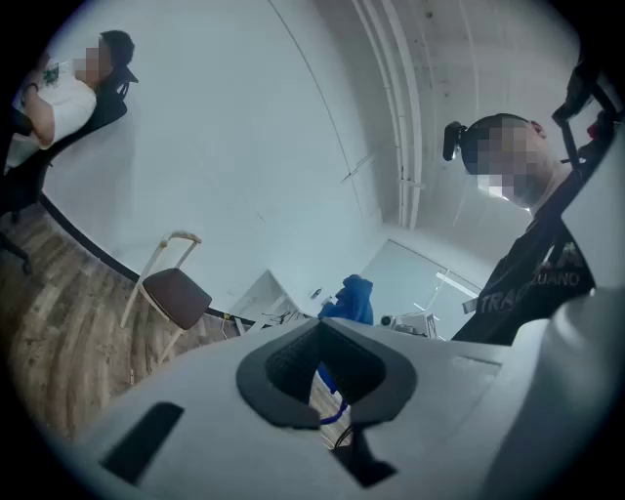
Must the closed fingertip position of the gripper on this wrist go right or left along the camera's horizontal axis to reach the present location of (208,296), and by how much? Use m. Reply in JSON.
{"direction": "left", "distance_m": 0.767}

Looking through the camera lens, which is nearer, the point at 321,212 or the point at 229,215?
the point at 229,215

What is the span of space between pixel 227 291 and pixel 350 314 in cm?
149.7

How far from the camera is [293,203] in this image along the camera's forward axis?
1.346 meters

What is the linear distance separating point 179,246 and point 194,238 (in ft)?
0.883

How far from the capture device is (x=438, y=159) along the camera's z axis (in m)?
1.456

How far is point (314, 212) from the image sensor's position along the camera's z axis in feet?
5.092

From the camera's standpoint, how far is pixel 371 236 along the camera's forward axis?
2.623 m

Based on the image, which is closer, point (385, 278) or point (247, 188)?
point (247, 188)

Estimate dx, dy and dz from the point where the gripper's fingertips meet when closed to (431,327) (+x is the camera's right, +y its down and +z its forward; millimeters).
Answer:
(181, 77, 78)

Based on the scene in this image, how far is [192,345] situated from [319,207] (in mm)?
1715

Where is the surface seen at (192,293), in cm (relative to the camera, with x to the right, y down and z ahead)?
(-78.3, 28.6, 75.5)

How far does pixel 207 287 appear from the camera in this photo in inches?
44.95

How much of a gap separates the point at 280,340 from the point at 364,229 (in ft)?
8.000

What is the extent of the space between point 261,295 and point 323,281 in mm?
998

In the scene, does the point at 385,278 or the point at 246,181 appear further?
the point at 385,278

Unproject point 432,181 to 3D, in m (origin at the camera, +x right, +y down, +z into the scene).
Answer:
(1.736, -1.011, 1.748)

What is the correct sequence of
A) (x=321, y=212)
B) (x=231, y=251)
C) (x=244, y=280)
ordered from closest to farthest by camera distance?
1. (x=231, y=251)
2. (x=244, y=280)
3. (x=321, y=212)

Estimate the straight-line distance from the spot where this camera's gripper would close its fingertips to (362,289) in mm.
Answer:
85

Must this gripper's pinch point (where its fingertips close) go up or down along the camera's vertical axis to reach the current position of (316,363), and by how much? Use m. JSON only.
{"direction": "down", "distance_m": 0.034}

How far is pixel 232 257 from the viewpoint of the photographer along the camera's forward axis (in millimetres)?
1199

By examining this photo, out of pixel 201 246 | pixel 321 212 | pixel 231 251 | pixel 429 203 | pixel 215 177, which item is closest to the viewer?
pixel 215 177

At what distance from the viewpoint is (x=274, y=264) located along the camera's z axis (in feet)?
5.012

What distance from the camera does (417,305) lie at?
1760mm

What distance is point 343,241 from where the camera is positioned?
6.952 feet

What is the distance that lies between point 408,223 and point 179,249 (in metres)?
3.064

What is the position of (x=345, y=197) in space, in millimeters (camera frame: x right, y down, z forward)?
(361, -628, 1738)
